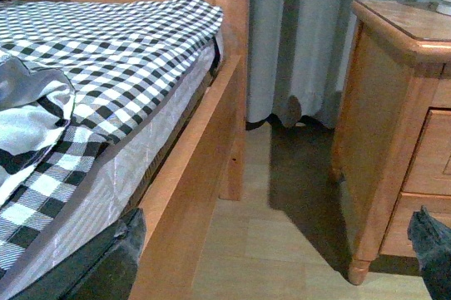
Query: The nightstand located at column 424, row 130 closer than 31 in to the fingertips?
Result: Yes
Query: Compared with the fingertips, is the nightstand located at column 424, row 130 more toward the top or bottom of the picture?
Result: Top
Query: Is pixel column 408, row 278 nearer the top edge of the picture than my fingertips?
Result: No
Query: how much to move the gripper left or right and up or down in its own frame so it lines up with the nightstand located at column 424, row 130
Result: Right by 9.6 in, down by 5.4 in
